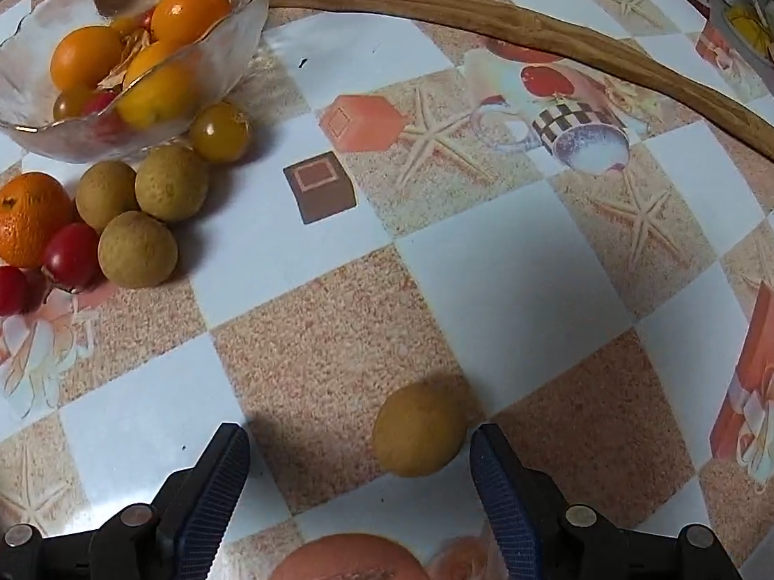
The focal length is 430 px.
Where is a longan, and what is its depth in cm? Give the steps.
Pixel: (416, 426)
Edges: (400, 475), (437, 388)
Span in pixels = √((437 − 400)² + (475 − 388)²) = 95 px
Actual span ≈ 2.5 cm
Depth = focal length × actual span / span in pixels = 430 × 2.5 / 95 = 11.3 cm
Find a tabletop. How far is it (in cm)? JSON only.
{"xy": [493, 289], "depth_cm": 13.5}
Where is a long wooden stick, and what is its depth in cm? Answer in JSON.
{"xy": [563, 35], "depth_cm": 15.7}
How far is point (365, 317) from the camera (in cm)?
13.2
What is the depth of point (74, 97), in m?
0.132
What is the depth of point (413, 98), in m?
0.154
